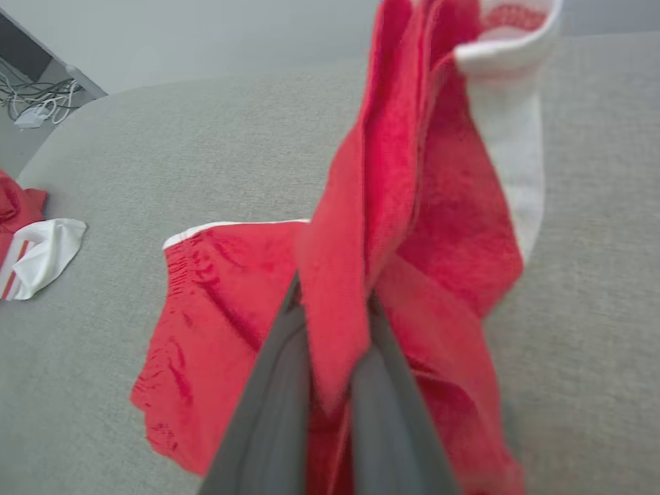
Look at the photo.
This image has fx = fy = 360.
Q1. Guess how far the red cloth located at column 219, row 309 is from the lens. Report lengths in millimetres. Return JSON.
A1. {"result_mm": 180}

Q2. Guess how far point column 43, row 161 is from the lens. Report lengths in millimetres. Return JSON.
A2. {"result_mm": 469}

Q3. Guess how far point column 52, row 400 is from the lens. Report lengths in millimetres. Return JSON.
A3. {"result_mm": 262}

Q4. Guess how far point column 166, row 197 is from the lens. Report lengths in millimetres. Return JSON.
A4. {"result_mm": 307}

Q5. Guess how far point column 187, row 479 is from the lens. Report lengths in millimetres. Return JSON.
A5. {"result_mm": 192}

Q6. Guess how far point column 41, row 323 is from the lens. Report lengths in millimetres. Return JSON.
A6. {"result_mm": 303}

